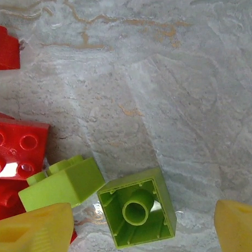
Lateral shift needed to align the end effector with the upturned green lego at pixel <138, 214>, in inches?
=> left by 0.1
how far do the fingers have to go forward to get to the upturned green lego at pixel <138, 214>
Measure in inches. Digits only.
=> 0.6
